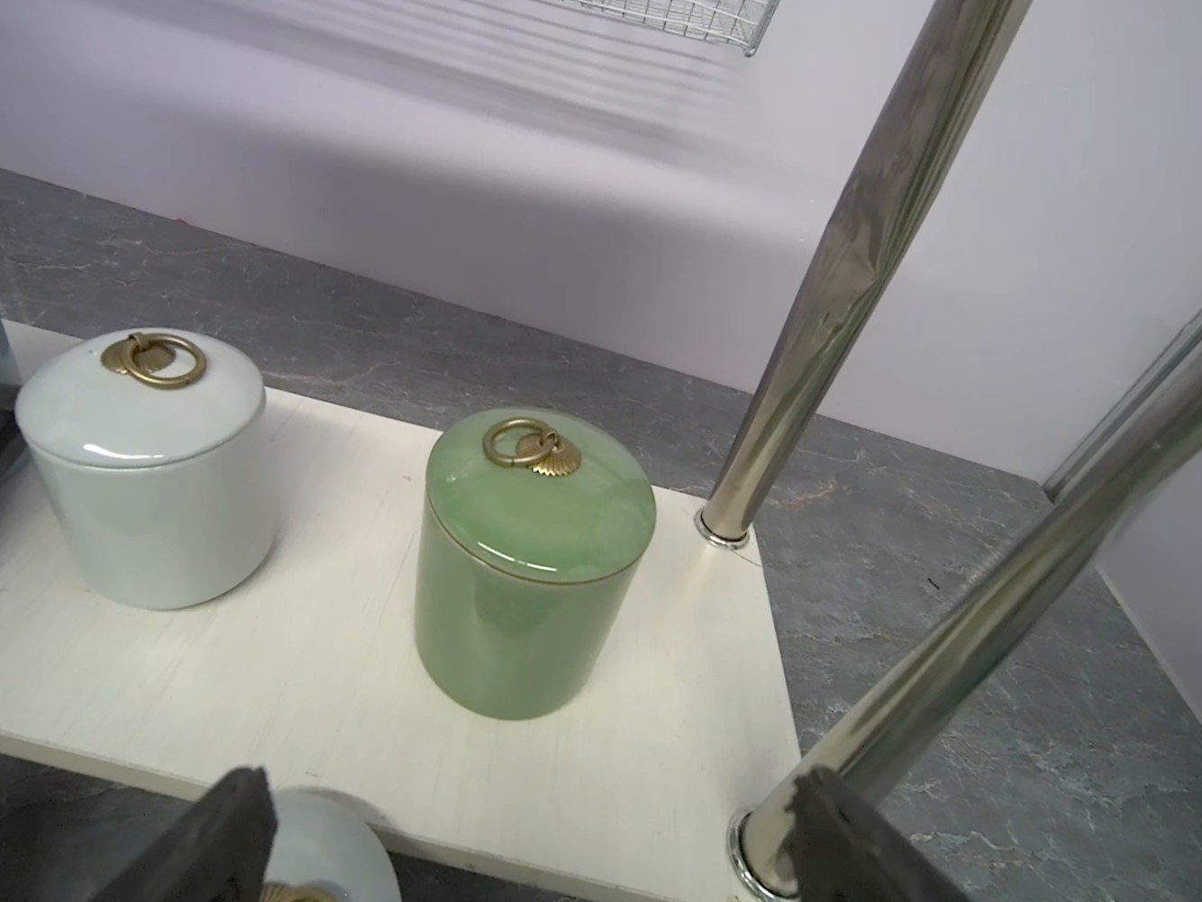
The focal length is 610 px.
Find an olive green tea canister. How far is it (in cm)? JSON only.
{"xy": [540, 514], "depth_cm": 19.1}
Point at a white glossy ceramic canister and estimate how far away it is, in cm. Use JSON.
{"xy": [137, 413], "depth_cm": 19.8}
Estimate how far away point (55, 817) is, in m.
0.239
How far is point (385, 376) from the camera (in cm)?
50.5
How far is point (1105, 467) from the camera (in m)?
0.110
